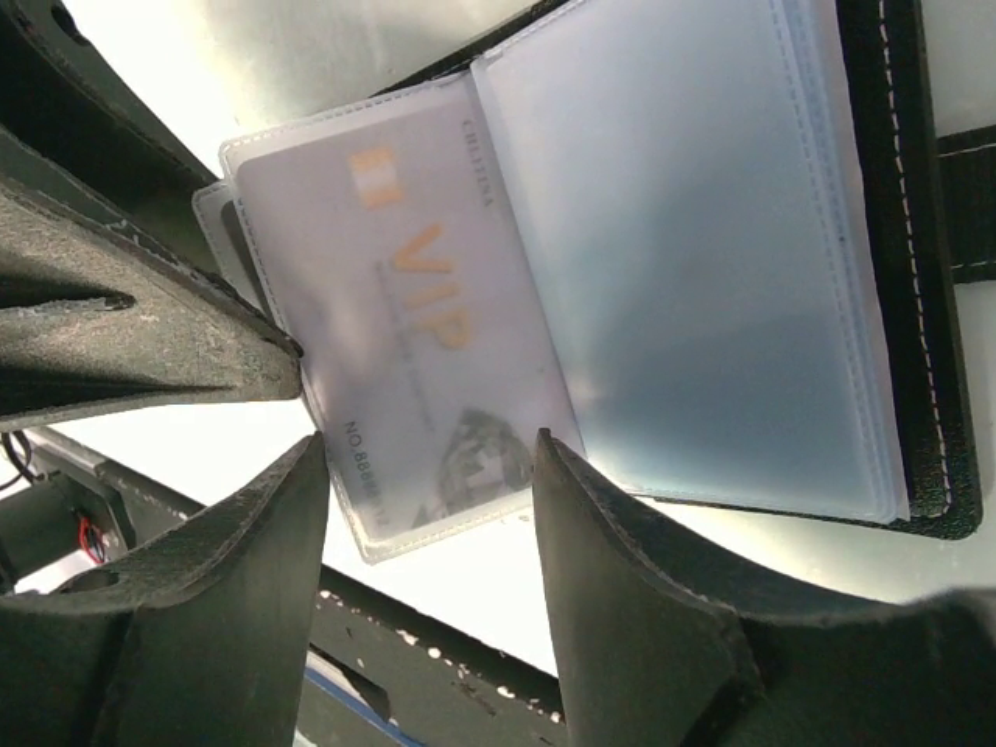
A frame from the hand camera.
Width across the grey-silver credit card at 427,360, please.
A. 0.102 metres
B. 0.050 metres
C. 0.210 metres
B
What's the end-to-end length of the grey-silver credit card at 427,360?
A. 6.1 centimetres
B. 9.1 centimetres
B
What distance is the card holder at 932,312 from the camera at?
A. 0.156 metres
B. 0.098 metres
B
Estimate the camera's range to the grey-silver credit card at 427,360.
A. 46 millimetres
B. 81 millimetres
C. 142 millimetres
C
